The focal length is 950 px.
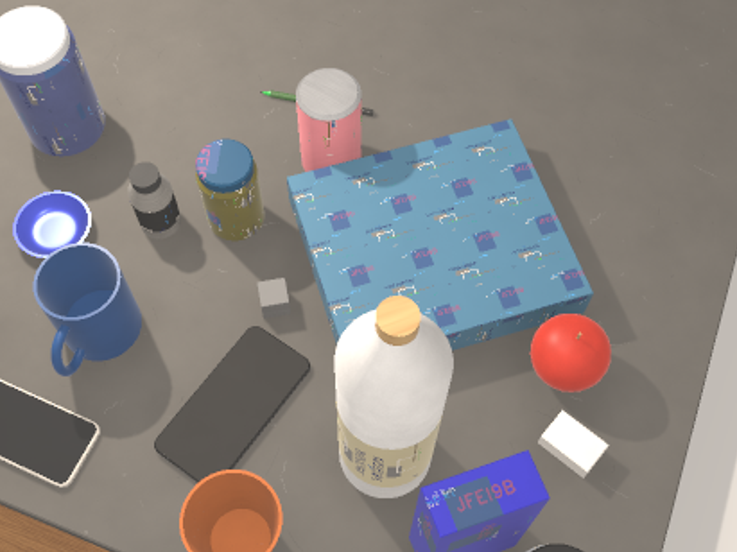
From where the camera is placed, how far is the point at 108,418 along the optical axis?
0.92 metres

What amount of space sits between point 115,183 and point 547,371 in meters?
0.51

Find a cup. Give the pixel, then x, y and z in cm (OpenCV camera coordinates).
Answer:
(230, 522), at (-12.8, 22.8, 86.8)

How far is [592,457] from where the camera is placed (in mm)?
882

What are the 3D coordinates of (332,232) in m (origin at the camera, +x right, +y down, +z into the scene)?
(-0.037, -0.044, 0.963)

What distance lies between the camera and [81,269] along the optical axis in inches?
36.71

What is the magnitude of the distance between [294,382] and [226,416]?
0.07m

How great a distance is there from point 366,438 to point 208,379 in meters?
0.25

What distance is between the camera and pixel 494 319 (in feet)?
3.02

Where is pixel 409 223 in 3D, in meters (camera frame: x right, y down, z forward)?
(0.042, -0.054, 0.969)

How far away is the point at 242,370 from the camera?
0.93m

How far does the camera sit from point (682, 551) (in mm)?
1028

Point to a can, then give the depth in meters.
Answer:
(329, 117), 0.938 meters

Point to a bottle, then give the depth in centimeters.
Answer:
(390, 396), 66.7 centimeters

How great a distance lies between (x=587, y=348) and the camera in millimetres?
883

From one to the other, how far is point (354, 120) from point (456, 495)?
0.42 meters

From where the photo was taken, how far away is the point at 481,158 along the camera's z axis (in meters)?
1.01
